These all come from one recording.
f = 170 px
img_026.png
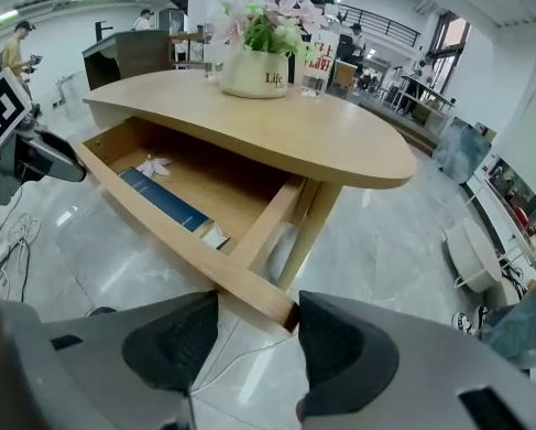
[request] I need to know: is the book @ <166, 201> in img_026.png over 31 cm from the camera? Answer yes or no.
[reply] No.
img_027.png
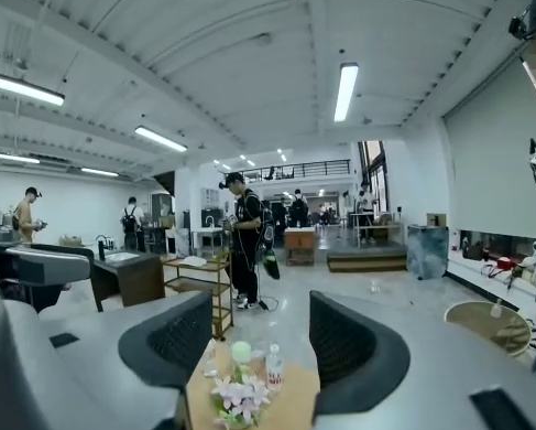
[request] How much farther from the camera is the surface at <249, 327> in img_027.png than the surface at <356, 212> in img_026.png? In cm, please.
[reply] 66.1
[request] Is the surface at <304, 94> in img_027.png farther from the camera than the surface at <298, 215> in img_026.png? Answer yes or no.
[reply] Yes.
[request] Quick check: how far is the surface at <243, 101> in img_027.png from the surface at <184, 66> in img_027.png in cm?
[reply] 100.7
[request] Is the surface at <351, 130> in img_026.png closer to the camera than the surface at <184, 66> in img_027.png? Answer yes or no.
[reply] Yes.
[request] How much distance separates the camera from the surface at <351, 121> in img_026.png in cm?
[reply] 25.1
